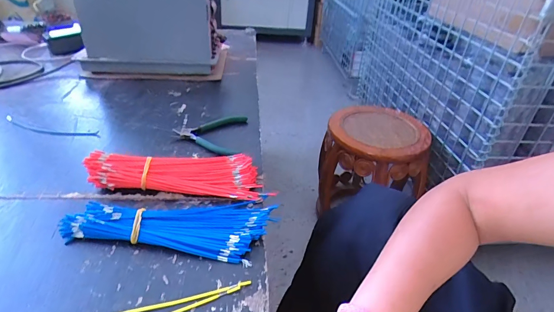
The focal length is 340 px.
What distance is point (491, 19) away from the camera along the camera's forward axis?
0.837m

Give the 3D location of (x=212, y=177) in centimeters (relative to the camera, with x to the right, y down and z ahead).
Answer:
(-9.7, 3.3, 50.7)

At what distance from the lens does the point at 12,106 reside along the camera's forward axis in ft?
2.316

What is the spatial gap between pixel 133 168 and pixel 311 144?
113.4 centimetres

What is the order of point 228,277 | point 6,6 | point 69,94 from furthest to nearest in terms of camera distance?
1. point 6,6
2. point 69,94
3. point 228,277

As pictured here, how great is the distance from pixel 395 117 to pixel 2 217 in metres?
1.029

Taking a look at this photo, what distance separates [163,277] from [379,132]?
79.9 centimetres

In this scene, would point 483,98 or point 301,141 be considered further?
point 301,141

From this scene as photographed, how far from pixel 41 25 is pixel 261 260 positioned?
112.2 centimetres

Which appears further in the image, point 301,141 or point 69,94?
point 301,141

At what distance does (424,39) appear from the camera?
1131 mm

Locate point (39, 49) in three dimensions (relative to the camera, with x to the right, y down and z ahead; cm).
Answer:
(-66.2, -29.6, 93.9)

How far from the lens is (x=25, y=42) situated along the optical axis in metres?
0.998

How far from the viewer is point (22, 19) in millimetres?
1843

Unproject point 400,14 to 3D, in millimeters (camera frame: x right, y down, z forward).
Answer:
(462, -528, 1255)

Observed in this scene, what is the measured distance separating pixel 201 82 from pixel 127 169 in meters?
0.400

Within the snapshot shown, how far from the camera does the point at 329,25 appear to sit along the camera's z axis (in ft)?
7.114

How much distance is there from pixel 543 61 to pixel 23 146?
1048 mm

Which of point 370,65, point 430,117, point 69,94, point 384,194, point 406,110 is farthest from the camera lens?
point 370,65

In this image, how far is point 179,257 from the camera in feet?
1.357

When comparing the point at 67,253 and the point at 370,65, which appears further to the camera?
the point at 370,65

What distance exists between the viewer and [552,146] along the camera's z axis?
2.817ft

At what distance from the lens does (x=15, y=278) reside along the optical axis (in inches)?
14.97
